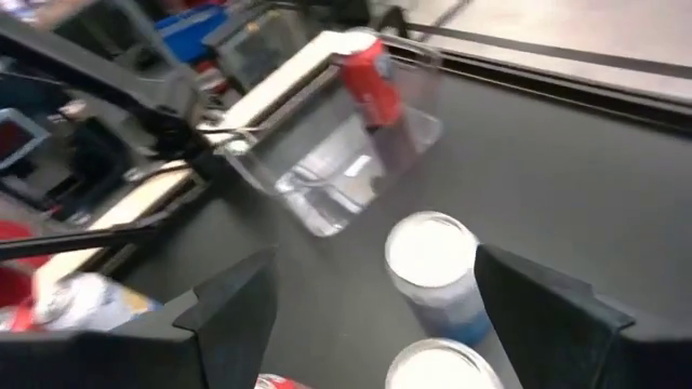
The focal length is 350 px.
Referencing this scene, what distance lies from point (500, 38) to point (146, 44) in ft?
7.932

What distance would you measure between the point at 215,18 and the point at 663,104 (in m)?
2.654

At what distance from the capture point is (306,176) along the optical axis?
1.696 feet

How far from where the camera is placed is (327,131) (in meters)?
0.569

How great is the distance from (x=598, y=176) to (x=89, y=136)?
2.570 meters

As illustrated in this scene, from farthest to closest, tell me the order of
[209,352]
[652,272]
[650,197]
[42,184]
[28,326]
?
[42,184] > [28,326] > [650,197] > [652,272] > [209,352]

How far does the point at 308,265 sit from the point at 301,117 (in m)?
0.300

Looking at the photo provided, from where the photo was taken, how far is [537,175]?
0.382 meters

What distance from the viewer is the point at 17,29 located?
39.9 centimetres

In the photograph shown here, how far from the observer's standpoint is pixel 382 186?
45.3cm

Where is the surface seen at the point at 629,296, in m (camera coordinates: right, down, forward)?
(0.233, 0.082, 0.283)

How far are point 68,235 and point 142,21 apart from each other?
8.521 ft

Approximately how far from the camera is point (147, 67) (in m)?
2.587

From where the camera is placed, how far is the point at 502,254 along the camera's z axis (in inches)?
3.82

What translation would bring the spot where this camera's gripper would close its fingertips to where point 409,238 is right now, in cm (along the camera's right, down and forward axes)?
(3.5, 1.1, 14.0)

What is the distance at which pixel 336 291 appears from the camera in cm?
38.5

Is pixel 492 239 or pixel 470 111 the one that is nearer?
pixel 492 239

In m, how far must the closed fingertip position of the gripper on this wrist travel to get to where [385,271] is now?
0.278

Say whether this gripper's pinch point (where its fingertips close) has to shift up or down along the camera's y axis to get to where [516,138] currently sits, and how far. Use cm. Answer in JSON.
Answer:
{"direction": "up", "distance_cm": 8.8}

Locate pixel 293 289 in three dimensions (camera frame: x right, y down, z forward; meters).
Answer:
(-0.060, 0.108, 0.407)

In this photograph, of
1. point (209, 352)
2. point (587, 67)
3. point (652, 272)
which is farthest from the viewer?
point (587, 67)

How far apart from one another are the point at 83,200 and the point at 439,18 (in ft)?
8.022

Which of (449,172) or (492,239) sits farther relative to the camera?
(449,172)

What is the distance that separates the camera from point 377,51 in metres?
0.426

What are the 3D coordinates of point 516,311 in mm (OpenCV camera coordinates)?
(42, 28, 84)

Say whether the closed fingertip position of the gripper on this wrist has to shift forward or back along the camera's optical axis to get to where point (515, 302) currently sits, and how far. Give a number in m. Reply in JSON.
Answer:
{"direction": "back", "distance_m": 0.024}

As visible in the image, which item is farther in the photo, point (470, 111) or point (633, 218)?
point (470, 111)
